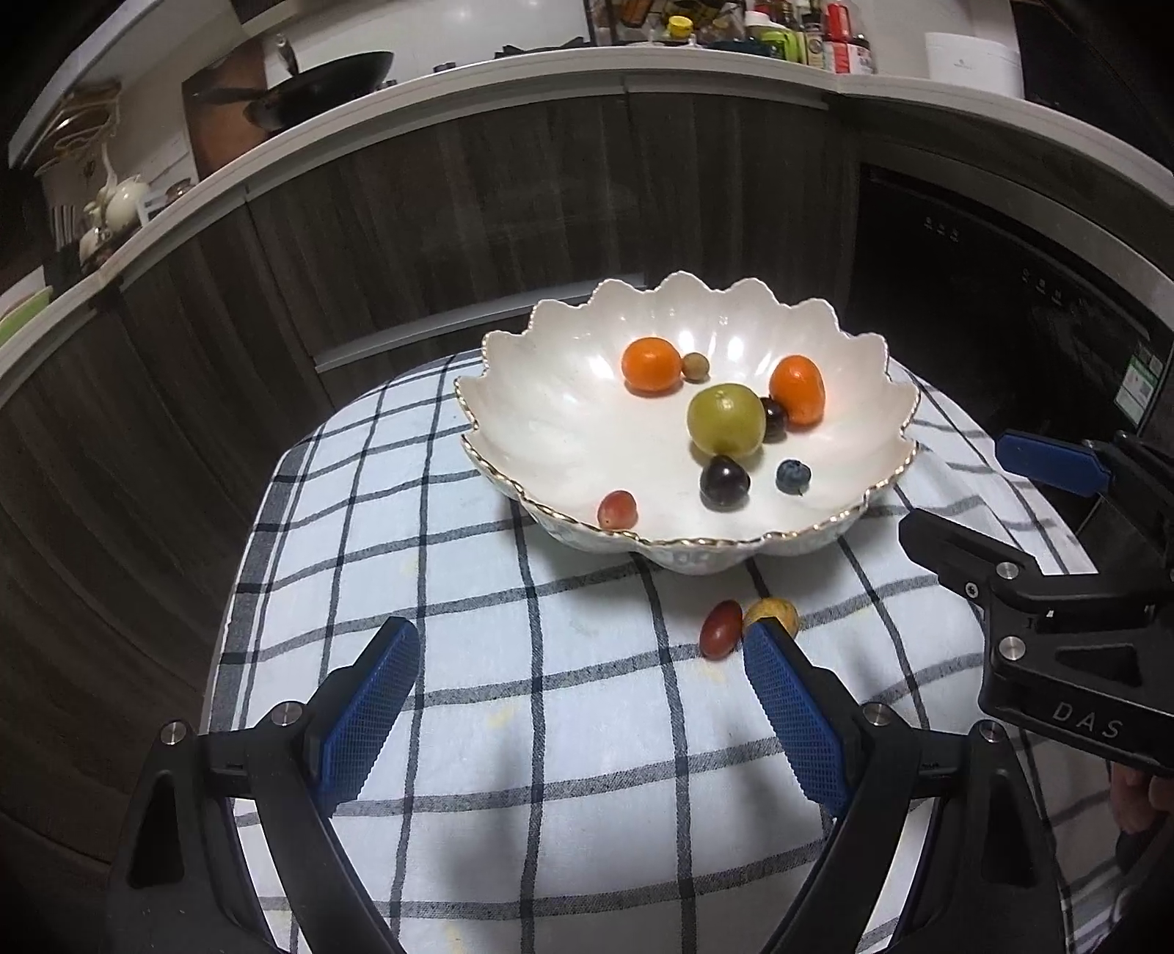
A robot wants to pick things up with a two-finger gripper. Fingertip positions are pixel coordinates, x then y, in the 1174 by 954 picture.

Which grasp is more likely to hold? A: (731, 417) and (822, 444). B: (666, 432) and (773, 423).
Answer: B

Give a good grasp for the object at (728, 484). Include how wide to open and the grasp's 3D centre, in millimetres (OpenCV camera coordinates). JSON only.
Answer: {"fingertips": [[682, 453], [776, 437]], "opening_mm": 62, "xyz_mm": [90, -33, 260]}

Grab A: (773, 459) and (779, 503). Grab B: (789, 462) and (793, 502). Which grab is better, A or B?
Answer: B

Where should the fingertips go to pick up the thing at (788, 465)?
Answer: [[780, 507], [797, 456]]

